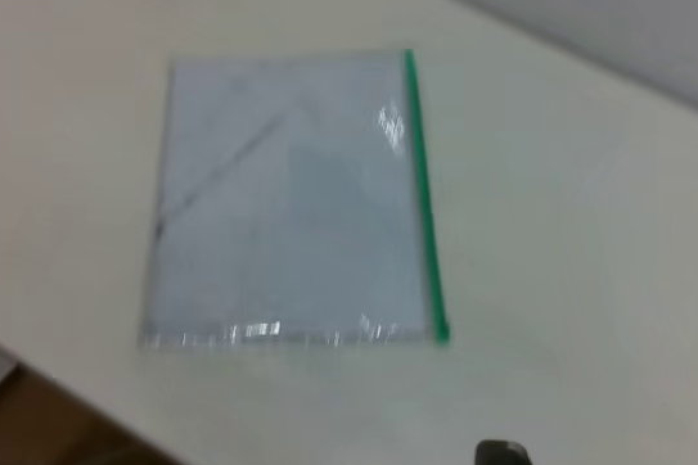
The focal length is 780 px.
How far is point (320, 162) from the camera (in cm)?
70.0
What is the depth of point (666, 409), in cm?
60.4
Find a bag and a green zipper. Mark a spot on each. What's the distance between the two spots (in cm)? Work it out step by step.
Bag: at (293, 198), depth ≈ 67.5 cm
Green zipper: at (423, 198), depth ≈ 69.1 cm
Difference across the image ≈ 11.3 cm
Depth difference = 69.1 − 67.5 = 1.6 cm
Distance = √(difference across the image² + depth difference²) = √(11.3² + 1.6²) = 11.4 cm
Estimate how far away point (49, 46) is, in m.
0.737
